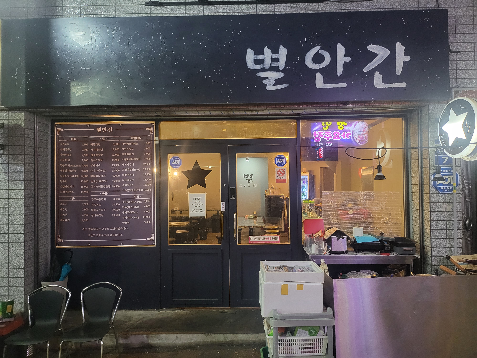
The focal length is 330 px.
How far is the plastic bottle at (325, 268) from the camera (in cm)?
280.0
